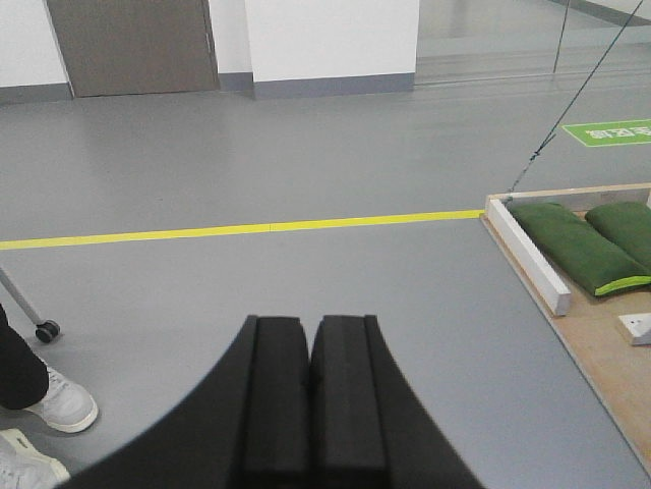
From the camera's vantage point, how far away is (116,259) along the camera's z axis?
1.679 meters

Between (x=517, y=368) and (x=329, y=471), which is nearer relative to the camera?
(x=329, y=471)

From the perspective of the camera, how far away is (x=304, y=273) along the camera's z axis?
1561mm

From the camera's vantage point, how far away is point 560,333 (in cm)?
127.8

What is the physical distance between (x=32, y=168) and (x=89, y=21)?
109.6cm

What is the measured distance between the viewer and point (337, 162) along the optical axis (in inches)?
87.25

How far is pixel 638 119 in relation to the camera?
96.16 inches

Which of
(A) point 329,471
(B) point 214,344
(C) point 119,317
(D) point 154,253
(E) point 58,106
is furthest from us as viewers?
(E) point 58,106

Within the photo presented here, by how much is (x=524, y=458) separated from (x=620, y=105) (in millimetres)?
2252

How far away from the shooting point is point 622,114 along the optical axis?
2507 mm

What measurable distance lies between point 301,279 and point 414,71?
1851 mm

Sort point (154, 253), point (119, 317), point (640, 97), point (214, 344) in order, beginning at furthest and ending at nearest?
point (640, 97) → point (154, 253) → point (119, 317) → point (214, 344)

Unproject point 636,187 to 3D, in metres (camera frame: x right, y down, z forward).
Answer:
(1.094, -0.117, 1.709)

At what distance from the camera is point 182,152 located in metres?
2.392

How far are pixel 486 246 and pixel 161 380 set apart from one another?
3.473 feet

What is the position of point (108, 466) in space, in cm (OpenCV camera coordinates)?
(-3.3, 3.9, 8.1)

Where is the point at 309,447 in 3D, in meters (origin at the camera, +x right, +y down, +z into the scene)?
(0.000, 0.040, 0.090)

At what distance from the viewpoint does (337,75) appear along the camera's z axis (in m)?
2.915

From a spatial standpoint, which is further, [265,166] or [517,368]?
[265,166]

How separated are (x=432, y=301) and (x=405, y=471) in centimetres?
139.2

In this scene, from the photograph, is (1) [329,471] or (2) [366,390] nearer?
(1) [329,471]

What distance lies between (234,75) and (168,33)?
0.442 meters

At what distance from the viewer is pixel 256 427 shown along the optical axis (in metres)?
0.093
